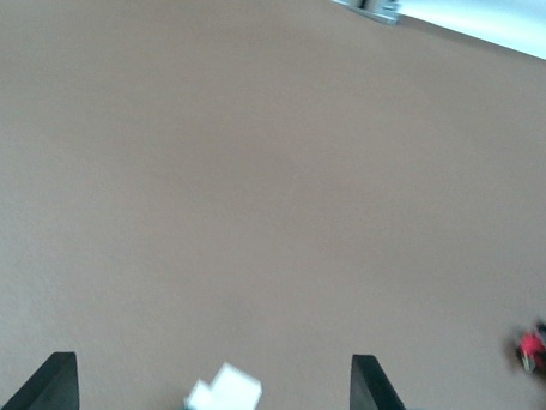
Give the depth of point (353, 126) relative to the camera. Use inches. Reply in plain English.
The estimated depth of point (353, 126) from the camera is 17.5 in.

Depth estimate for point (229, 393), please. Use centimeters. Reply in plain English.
Point (229, 393) lies at roughly 23.3 cm from the camera.

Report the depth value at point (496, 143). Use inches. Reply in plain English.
Relative to the camera, point (496, 143) sits at a depth of 18.0 in.

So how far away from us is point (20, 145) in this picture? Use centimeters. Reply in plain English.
In this image, the depth of point (20, 145) is roughly 37.2 cm.

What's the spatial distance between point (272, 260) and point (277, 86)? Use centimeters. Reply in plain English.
The distance of point (272, 260) from point (277, 86) is about 20.2 cm.

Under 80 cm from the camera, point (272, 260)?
yes

